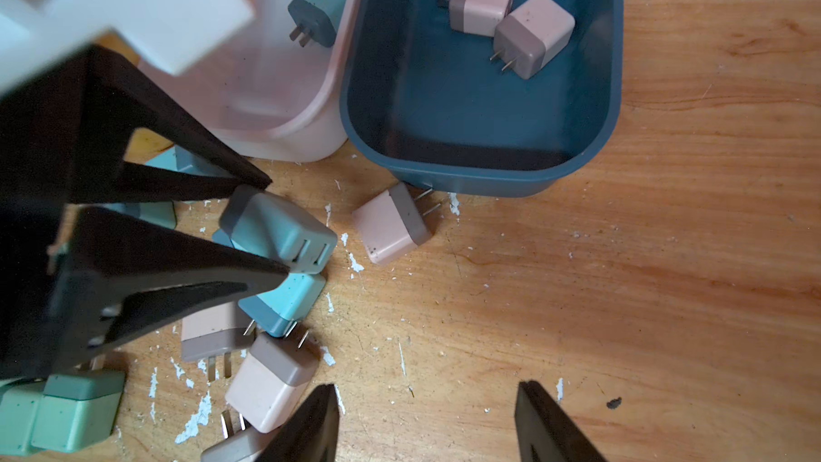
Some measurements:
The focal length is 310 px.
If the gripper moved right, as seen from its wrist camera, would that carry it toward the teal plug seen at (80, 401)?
No

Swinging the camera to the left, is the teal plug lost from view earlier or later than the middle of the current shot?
Later

